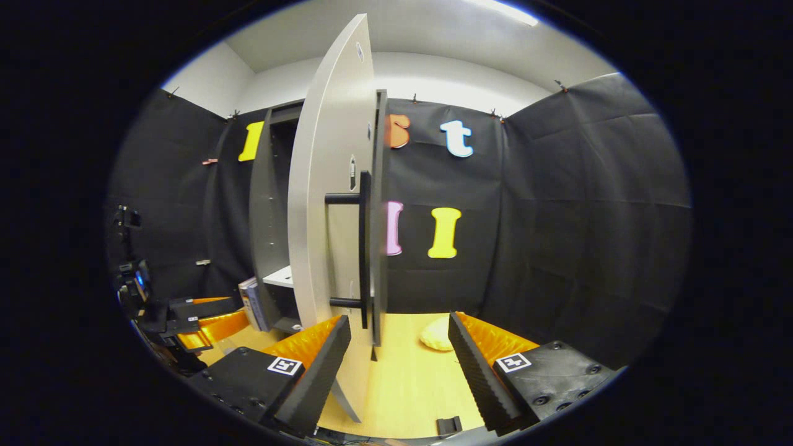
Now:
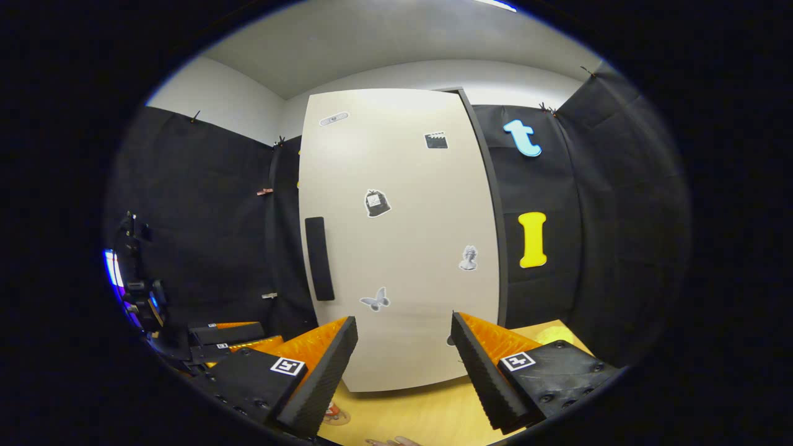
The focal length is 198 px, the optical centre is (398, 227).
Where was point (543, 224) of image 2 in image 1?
[456, 220]
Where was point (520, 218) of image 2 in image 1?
[434, 211]
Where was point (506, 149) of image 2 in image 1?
[435, 146]
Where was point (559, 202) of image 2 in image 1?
[479, 203]
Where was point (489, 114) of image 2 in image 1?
[432, 112]
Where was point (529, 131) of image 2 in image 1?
[467, 133]
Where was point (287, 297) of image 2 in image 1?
[219, 265]
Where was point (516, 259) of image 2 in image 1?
[424, 248]
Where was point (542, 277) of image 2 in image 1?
[448, 269]
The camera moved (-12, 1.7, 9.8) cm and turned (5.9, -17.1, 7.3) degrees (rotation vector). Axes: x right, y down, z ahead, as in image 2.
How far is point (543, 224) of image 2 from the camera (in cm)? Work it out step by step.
Match in image 1: (456, 220)
Lens distortion: too large to triangulate
Estimated depth ≈ 79.3 cm
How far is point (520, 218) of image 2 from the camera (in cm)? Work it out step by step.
Match in image 1: (434, 211)
Lens distortion: too large to triangulate
Estimated depth ≈ 82.2 cm
